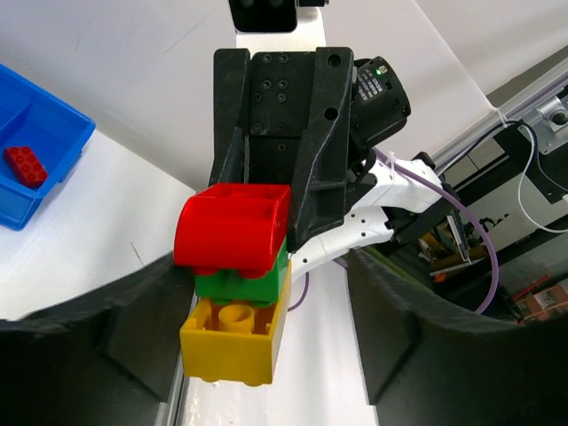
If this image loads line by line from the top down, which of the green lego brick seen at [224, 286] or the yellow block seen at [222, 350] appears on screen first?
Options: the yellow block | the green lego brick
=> the green lego brick
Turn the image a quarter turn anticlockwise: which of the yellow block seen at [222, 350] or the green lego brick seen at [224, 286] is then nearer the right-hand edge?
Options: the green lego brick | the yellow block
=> the yellow block
